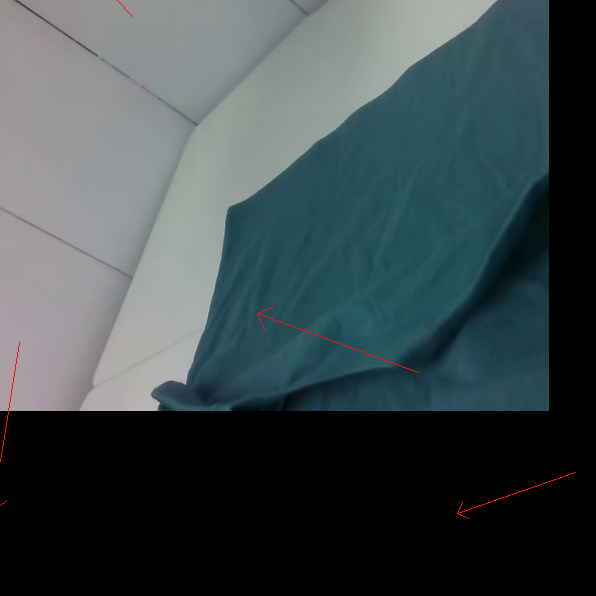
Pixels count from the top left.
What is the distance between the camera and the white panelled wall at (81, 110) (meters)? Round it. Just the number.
1.14
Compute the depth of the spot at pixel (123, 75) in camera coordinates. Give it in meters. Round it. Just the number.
1.21
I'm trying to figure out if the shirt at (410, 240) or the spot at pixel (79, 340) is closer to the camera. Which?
shirt at (410, 240)
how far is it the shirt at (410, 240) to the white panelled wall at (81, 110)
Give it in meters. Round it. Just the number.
0.85
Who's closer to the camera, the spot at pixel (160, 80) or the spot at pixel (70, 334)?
spot at pixel (70, 334)
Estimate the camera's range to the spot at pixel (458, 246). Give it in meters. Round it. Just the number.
0.41
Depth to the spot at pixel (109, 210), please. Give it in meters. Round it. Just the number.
1.12
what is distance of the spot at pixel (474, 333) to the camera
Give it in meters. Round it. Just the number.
0.35
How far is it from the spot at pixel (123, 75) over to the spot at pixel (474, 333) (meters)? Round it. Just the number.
1.01
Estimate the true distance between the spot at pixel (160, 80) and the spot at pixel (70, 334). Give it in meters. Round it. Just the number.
0.52
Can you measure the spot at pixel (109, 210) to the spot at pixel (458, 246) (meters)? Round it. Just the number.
0.83
